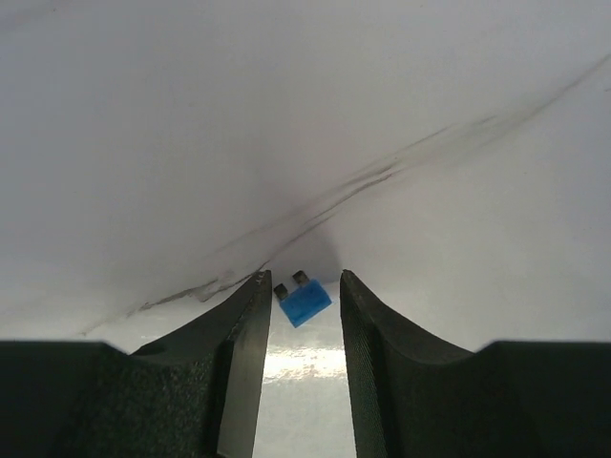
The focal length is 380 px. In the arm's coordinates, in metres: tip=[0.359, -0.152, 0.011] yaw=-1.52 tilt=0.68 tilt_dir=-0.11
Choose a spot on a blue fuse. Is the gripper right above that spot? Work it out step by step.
Blue fuse: at (308, 300)
Going straight down, the gripper lands at: (289, 272)
Error right in the image ~ 0.007 m
Error up in the image ~ -0.011 m
Image right, in the arm's axes = (cos(yaw), sin(yaw)) = (cos(-1.52), sin(-1.52)) = (0.051, -0.999)
Image up, in the arm's axes = (-sin(yaw), cos(yaw)) = (0.999, 0.051)
Move = error right * image right + error up * image up = 0.007 * (0.051, -0.999) + (-0.011) * (0.999, 0.051) = (-0.011, -0.008) m
New position = tip + move = (0.359, -0.152) + (-0.011, -0.008) = (0.348, -0.160) m
Distance to move = sqrt((-0.011)**2 + (-0.008)**2) = 0.014 m
Lined up (within 0.02 m)? 0.014 < 0.02, so yes
